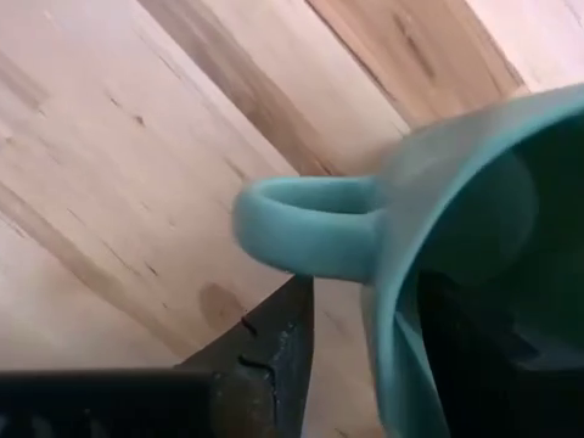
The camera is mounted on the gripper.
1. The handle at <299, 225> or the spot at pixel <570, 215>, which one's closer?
the handle at <299, 225>
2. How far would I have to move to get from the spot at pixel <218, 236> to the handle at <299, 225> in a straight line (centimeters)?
around 8.9 centimeters
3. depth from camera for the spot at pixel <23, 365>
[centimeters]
around 18.8 centimeters
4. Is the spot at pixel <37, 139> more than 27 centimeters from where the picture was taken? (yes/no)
no
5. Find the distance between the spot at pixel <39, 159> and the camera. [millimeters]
around 163 millimeters
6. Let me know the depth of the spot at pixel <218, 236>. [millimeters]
around 167 millimeters
